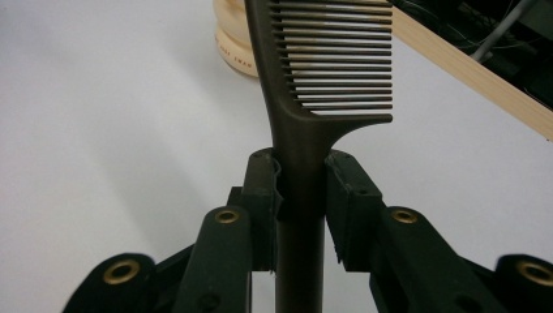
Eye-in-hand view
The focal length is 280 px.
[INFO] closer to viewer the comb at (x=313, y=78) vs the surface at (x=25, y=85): the comb at (x=313, y=78)
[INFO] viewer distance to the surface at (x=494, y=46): 1416 mm
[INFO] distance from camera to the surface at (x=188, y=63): 278 mm
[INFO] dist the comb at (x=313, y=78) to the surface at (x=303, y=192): 38 mm
